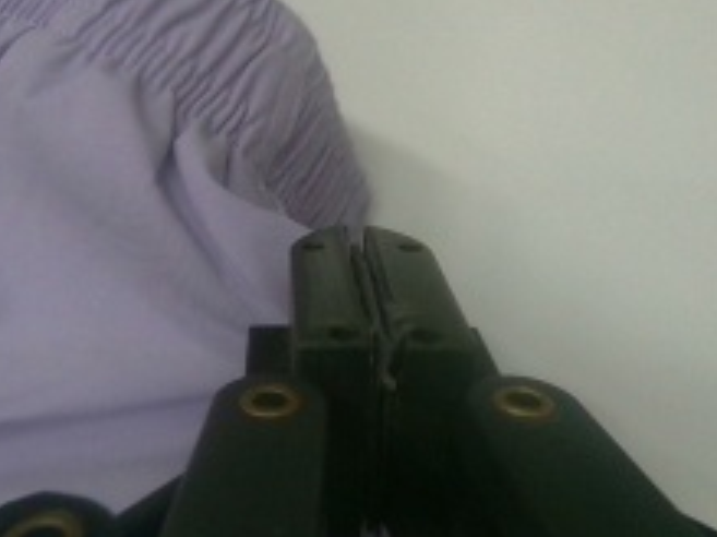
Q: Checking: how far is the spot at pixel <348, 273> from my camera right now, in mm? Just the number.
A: 100
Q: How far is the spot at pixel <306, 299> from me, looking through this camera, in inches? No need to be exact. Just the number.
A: 4
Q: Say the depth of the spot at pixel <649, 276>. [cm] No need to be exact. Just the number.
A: 18
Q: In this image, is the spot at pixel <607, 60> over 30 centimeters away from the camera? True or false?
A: False.
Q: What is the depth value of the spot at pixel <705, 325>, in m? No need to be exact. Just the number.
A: 0.17
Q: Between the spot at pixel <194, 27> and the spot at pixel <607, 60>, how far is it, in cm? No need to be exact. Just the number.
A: 12
